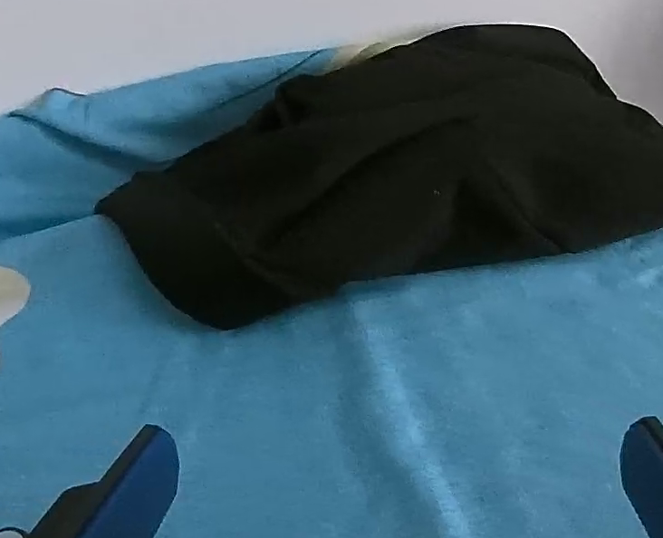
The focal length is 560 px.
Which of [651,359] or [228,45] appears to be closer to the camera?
[651,359]

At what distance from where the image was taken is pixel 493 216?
247 mm

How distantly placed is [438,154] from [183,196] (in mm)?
123

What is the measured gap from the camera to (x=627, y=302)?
23.7 cm

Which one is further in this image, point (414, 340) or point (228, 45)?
point (228, 45)

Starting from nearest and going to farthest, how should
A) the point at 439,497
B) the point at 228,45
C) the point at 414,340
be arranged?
the point at 439,497, the point at 414,340, the point at 228,45

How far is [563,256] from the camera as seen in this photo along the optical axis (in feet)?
0.850

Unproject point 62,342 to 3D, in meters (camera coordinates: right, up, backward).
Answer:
(-0.125, -0.033, -0.233)

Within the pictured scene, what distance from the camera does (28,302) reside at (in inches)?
9.80

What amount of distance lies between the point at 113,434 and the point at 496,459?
0.481 ft

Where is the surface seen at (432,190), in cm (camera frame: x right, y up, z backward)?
(4.5, 3.5, -24.3)

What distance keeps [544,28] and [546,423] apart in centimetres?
32.3

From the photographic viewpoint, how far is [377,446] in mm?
198

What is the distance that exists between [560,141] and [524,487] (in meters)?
0.178

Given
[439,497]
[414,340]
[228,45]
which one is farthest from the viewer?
[228,45]

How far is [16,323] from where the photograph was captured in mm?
240

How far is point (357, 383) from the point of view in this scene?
0.219 metres

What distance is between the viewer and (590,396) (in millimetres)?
203

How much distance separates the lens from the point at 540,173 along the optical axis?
25.9cm

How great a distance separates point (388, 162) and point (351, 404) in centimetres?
10.8

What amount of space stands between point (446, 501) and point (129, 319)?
15.7 cm

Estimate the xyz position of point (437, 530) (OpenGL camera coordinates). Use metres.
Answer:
(0.034, -0.089, -0.171)

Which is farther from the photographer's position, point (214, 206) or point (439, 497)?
point (214, 206)
